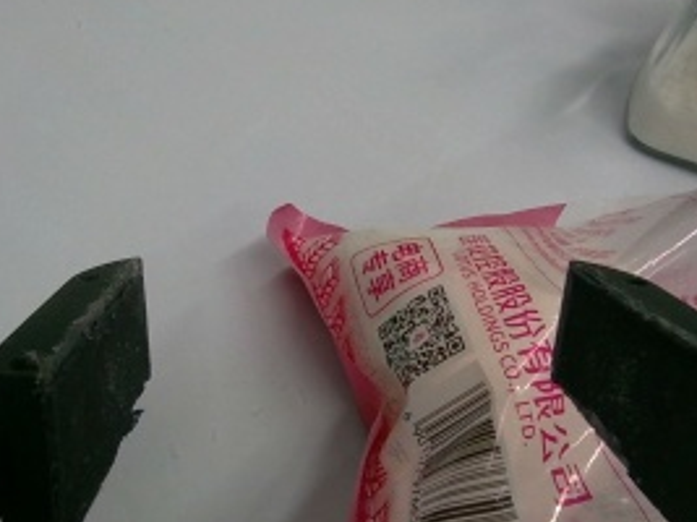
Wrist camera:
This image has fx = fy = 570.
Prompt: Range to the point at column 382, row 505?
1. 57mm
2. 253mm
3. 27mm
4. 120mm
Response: 4. 120mm

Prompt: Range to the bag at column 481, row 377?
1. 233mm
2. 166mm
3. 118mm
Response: 3. 118mm

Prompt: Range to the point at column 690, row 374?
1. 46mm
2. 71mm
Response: 2. 71mm

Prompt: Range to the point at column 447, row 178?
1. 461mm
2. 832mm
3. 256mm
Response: 3. 256mm

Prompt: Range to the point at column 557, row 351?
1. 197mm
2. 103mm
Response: 2. 103mm

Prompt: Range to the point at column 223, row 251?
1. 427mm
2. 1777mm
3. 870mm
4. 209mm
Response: 4. 209mm

